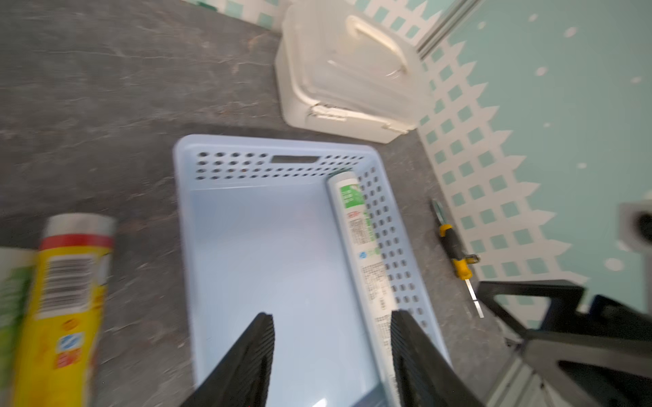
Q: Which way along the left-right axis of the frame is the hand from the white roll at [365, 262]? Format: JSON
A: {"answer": "left"}
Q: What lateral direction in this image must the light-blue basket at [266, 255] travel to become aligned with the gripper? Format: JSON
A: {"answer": "right"}
